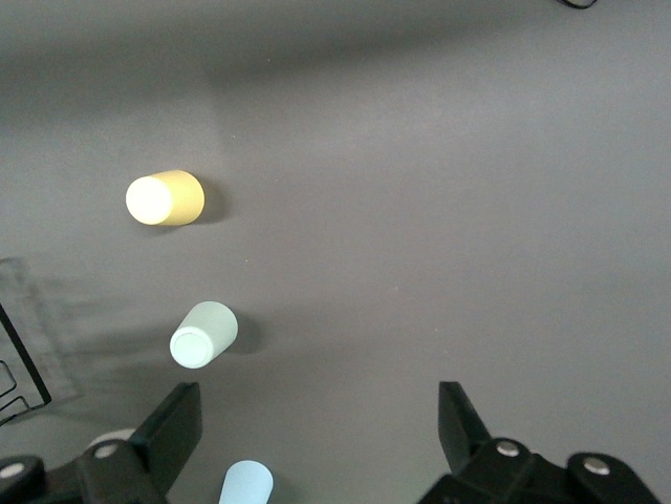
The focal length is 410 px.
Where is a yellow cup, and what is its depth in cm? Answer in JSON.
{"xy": [166, 198], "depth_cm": 47.6}
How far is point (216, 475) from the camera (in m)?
0.640
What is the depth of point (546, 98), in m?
0.539
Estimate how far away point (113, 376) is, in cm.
61.0
